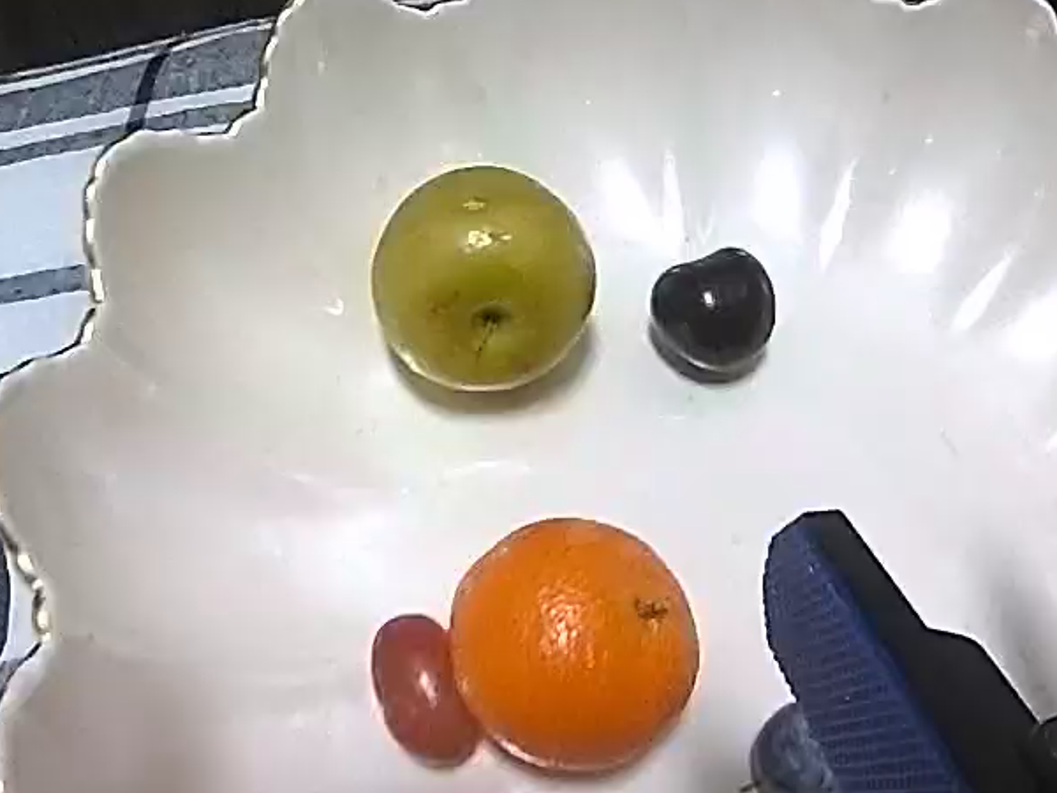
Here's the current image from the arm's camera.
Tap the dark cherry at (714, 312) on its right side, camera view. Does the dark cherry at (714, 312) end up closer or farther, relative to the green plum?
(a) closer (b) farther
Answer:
a
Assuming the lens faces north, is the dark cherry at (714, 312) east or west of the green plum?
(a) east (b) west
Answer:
a
